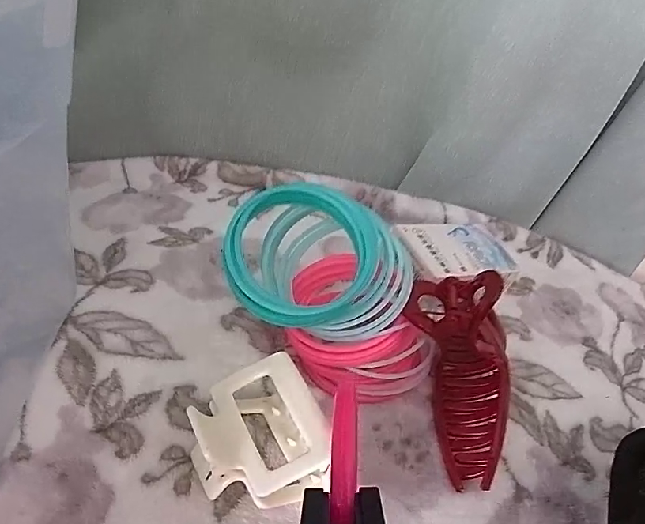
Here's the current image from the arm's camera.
I need the depth offset of the spot at (473,133) relative to the spot at (37,336), please. Give it in mm. Roughly is fine. Return JSON. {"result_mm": 102}
What's the depth of the spot at (508,337) in this frame, in mm? Roughly is fine. Return JSON. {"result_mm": 262}
I want to know how far the spot at (241,145) is from the spot at (401,9). Give it in mm. Roughly is fine. Return JSON. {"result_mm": 138}
Along the viewing direction, how far away is the spot at (435,397), in mm? Roughly is fine. Return JSON. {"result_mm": 210}
I'd like to know which is nearer the camera: the spot at (401,9) or the spot at (108,422). Return JSON. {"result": "spot at (108,422)"}
how far is it the spot at (508,337) to the spot at (473,133)
Give it in mm. Roughly is fine. Return JSON. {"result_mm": 128}
Looking at this photo, what's the depth of the spot at (241,145), in mm? Roughly is fine. Return JSON. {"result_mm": 322}
